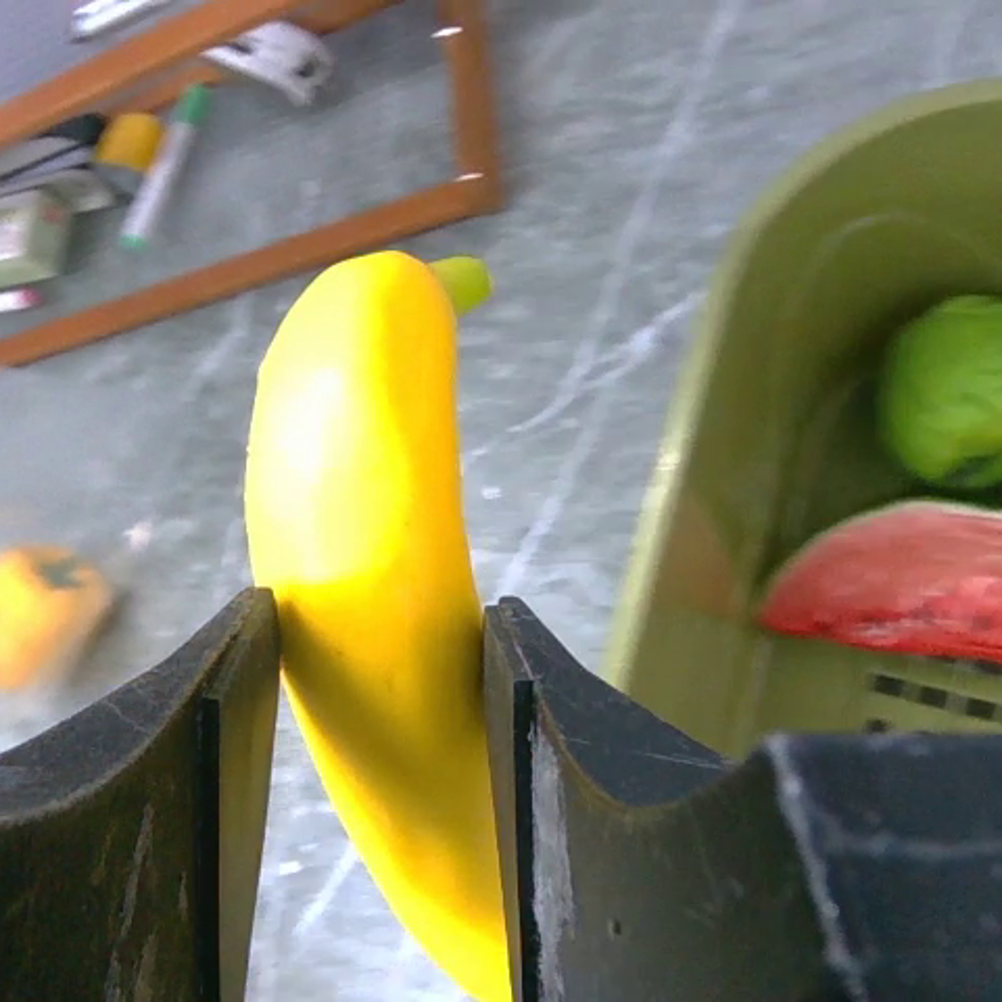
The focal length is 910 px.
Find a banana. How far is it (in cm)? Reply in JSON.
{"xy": [351, 454], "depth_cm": 14.1}
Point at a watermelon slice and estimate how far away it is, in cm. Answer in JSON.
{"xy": [942, 579], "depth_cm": 32.8}
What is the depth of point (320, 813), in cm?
47.9
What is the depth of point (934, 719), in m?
0.35
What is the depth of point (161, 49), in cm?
43.6
